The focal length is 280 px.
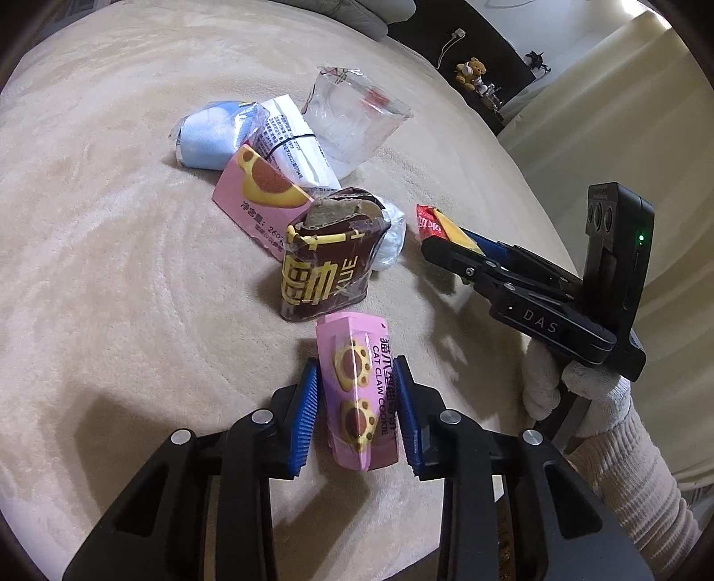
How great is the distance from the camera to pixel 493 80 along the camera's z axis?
1412 millimetres

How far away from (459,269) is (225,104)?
182 mm

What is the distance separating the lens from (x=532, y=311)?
0.124 metres

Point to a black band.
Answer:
[289,139]

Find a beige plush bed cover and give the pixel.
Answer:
[111,223]

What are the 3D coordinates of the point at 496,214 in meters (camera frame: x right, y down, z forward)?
(0.212, -0.130, 0.373)

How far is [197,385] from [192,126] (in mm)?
138

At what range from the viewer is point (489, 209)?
0.360m

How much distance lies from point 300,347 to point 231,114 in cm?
13.9

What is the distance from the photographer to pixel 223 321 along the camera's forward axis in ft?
0.371

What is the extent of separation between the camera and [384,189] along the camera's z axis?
22.9 centimetres

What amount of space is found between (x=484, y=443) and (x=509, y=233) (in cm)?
39.1

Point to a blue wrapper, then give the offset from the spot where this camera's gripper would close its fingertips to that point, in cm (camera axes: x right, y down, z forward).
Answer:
[209, 133], offset (-8.3, -12.7, -1.3)

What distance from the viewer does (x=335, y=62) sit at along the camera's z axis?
32.8 centimetres

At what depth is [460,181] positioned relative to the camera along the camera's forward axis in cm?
33.8

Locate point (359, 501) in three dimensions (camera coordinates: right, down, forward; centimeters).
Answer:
(0.1, 10.6, 11.6)

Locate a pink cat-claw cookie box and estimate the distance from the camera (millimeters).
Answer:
(357, 392), 96 millimeters

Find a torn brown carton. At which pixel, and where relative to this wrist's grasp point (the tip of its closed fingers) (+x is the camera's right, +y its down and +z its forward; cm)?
(328, 263), offset (-1.3, -5.0, -1.5)

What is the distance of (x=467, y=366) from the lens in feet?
0.618

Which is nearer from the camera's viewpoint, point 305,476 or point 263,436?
point 263,436

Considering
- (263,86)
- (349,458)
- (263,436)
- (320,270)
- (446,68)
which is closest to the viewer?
(263,436)
